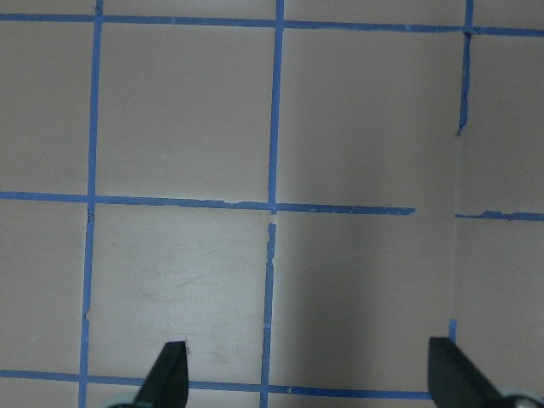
[request] What is the depth value of the surface at (395, 166)? In cm, please. No need to be exact.
[reply] 51
[request] How far does the surface at (6, 25) sit from the surface at (318, 154)? In cm, please. No need to be exact.
[reply] 45
[request] What is the depth value of the surface at (318, 154)? In cm, please. No need to be exact.
[reply] 51
[request] camera to the surface at (226, 75) distance pls
In cm, please. No need to be exact.
[reply] 52
[request] Say the depth of the surface at (306, 33). In cm, please. No need to be exact.
[reply] 51
